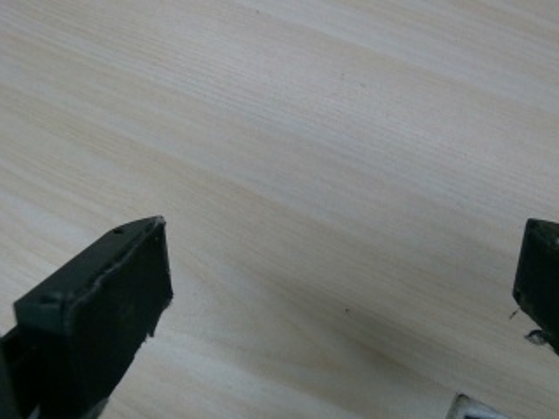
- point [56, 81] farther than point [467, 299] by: 4.7 cm.
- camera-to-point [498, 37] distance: 16.1 cm.
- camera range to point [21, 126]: 18.1 cm.
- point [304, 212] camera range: 15.4 cm.
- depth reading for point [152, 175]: 16.7 cm.
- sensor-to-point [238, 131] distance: 16.7 cm.
